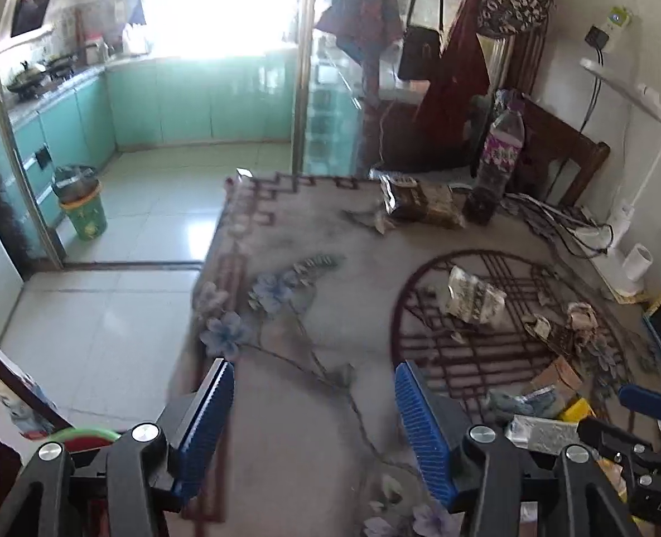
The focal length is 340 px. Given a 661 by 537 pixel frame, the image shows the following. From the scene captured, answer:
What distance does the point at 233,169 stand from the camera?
2167 mm

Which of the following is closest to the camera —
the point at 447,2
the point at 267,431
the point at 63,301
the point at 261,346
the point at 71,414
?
the point at 267,431

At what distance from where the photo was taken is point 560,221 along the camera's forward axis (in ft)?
2.16

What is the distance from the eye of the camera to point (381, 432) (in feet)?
1.05

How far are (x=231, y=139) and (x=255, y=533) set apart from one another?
8.724 feet

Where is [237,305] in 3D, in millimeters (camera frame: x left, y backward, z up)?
(117, -420, -47)

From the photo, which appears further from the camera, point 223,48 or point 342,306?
point 223,48

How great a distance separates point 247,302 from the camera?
427 millimetres

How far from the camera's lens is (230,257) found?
1.581 feet

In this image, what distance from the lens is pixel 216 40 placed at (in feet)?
7.23

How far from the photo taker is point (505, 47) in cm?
88.5

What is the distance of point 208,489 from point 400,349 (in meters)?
0.27

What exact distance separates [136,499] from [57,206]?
2.17 m

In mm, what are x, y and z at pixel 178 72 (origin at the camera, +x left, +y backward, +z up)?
(1081, -2013, 1441)

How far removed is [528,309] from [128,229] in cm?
185.5

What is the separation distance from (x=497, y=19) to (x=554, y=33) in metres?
0.28

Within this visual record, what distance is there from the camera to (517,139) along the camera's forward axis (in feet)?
1.63

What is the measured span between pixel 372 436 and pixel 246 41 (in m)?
2.74

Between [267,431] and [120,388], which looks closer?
[267,431]

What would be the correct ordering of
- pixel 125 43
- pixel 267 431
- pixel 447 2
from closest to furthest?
pixel 267 431
pixel 447 2
pixel 125 43

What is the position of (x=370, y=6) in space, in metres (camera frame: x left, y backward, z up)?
(-0.122, -0.757, 0.743)

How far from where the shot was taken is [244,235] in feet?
1.71
